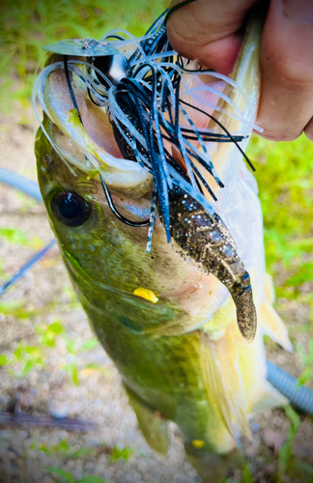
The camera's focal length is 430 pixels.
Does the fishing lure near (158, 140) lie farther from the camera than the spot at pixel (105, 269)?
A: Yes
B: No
B
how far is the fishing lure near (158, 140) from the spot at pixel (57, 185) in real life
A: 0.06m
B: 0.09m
A
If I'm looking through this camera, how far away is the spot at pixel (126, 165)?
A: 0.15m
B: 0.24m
A
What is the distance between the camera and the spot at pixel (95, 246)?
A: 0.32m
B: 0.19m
B
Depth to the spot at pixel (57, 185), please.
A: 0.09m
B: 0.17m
B
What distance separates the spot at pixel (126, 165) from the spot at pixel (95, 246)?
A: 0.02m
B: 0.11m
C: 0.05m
C
